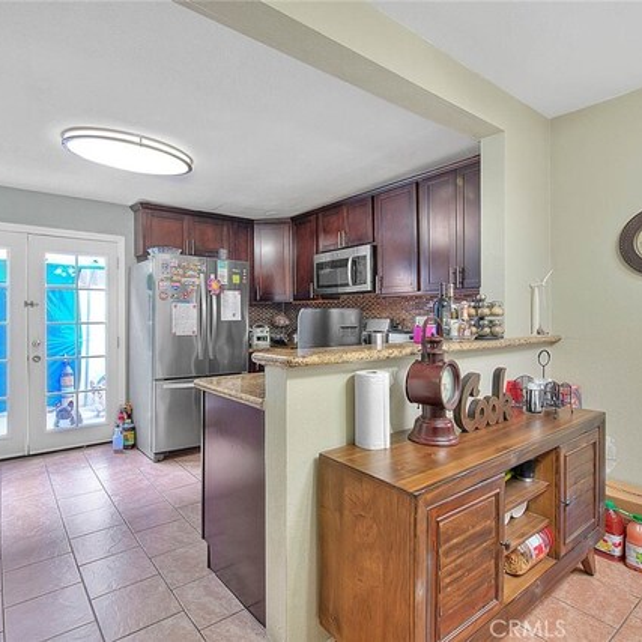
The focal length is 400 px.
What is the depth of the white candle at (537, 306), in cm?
244.5
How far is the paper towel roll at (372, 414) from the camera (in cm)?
150.2
